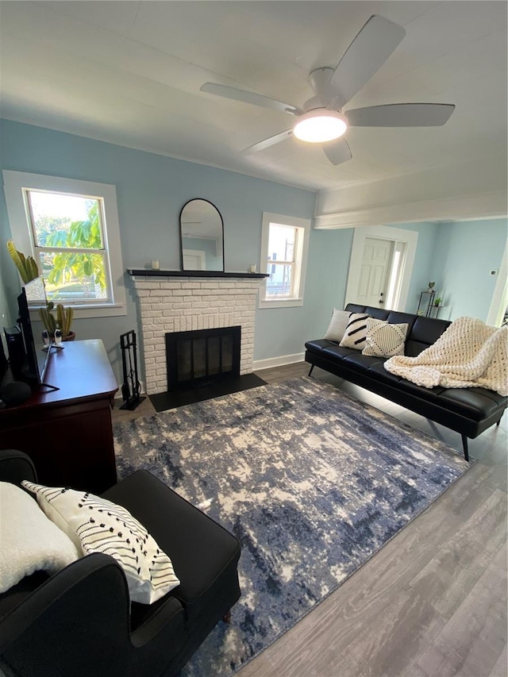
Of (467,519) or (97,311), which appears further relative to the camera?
(97,311)

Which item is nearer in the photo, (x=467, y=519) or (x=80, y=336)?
(x=467, y=519)

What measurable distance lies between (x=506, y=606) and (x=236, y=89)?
106 inches

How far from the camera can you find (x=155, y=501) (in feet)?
3.96

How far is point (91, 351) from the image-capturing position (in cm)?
207

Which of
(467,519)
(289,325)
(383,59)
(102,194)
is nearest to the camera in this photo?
(383,59)

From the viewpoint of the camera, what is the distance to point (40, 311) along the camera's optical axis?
7.38ft

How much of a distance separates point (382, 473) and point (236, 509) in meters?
1.12

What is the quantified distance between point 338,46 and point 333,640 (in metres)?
2.62

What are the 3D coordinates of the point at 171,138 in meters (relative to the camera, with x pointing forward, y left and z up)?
(2.35, 0.70, 1.71)

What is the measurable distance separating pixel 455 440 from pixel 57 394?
3.07 m

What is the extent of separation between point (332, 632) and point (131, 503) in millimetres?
1020

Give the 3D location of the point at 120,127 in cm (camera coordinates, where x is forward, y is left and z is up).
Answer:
(219, 107, 169)

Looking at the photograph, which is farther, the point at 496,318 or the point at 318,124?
the point at 496,318

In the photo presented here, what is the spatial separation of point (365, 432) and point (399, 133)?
2434 millimetres

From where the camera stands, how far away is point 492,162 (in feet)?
7.35

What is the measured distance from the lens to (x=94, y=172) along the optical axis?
8.02ft

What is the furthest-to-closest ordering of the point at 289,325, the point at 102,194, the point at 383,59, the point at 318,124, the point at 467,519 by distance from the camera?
the point at 289,325, the point at 102,194, the point at 467,519, the point at 318,124, the point at 383,59

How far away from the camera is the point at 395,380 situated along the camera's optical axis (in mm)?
2656

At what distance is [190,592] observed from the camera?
2.93 ft

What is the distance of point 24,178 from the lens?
7.18 feet

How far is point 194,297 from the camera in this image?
315cm

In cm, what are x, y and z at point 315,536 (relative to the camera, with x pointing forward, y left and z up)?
(156, -35, -113)
